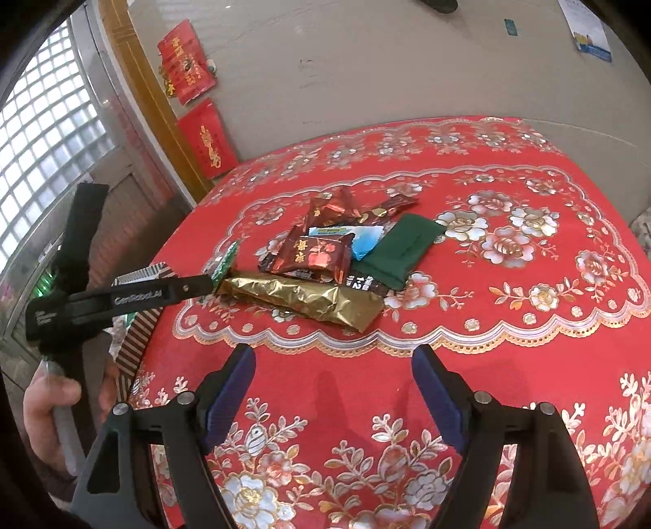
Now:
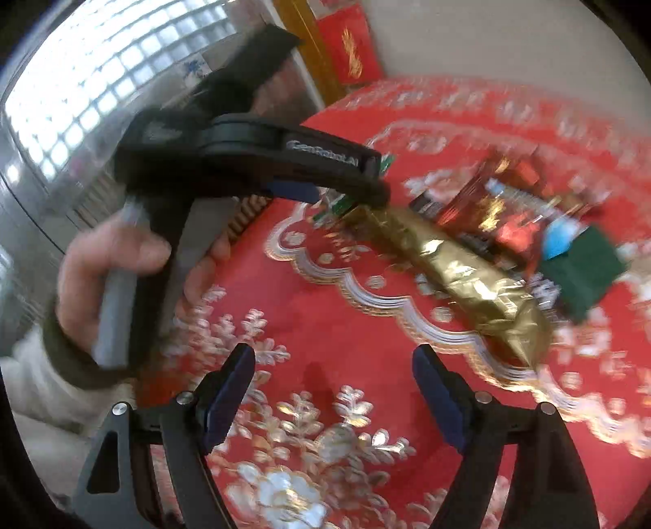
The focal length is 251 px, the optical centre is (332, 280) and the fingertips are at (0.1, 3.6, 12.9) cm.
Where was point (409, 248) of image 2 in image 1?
[261, 296]
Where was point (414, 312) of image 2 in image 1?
[275, 336]
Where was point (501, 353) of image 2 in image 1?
[342, 334]
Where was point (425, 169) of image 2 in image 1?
[269, 236]
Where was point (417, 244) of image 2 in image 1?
[264, 291]
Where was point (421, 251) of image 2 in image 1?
[268, 295]
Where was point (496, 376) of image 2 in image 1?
[343, 350]
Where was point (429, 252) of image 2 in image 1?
[273, 293]
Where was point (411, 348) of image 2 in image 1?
[280, 358]
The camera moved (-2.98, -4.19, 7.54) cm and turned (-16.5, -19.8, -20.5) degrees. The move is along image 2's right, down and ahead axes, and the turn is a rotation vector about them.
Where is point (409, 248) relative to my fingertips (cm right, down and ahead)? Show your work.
In image 1: (261, 296)
Lens distortion: too large to triangulate
Depth by eye ≈ 15.2 cm
Right of the camera ≈ 4.9 cm
Down from the camera ≈ -2.0 cm
Offset = (right, down, depth) − fingertips = (4.9, -2.0, 15.2) − (0.1, 3.6, 12.9) = (4.8, -5.6, 2.3) cm
Would closing now pinch that exact spot? no
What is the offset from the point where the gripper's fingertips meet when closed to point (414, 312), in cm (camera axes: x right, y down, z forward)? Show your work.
In image 1: (275, 336)
Lens distortion: small
With the camera's turn undone = (275, 336) rotated by (16.5, 19.8, 20.5) degrees = (359, 256)
Disparity in y = 256 − 312 = -56 px
Pixels from centre = 256 − 280 = -24 px
Depth = (focal length × move down − pixels from centre × move ahead) ÷ disparity = (251 × (-4.19) − (-24) × 7.54) ÷ (-56) = (-1051.69 − (-180.96)) ÷ (-56) = -870.73 ÷ (-56) = 15.5 cm
Right of the camera ≈ 5.4 cm
Down from the camera ≈ 2.1 cm
Offset = (right, down, depth) − fingertips = (5.4, 2.1, 15.5) − (0.1, 3.6, 12.9) = (5.3, -1.5, 2.6) cm
Would closing now pinch that exact spot? no
